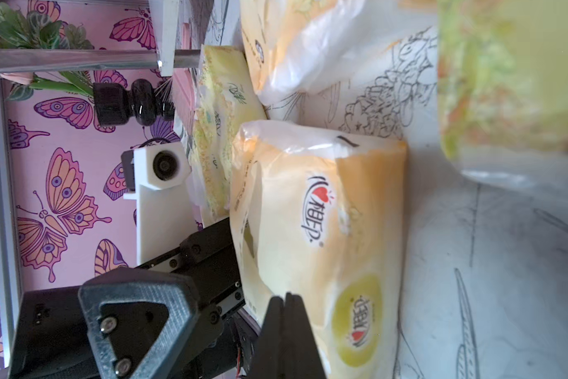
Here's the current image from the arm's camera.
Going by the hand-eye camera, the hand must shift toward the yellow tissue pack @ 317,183 up.
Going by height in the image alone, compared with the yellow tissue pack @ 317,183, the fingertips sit lower.
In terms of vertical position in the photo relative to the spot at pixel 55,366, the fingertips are further up.
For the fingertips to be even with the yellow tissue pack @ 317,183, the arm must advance 1.1 inches.
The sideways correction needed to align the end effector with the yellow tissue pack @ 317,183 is 0.5 inches right.
